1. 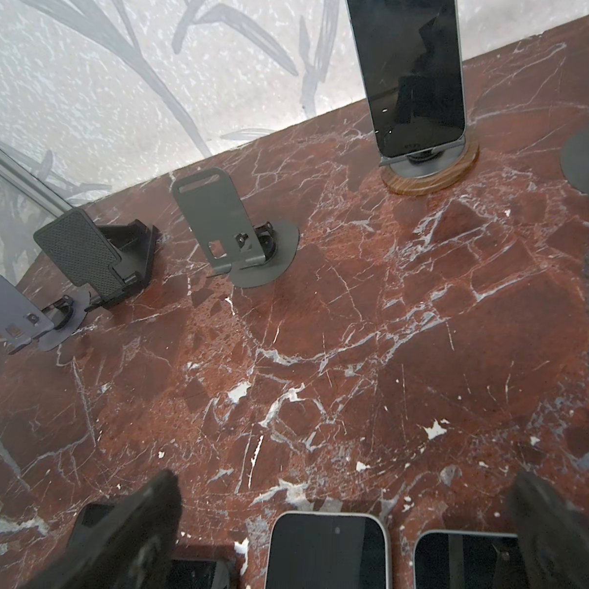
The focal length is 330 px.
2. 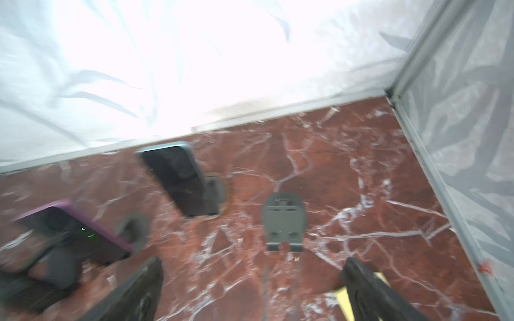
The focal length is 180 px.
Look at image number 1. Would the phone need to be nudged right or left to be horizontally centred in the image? left
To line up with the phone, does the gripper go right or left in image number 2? left
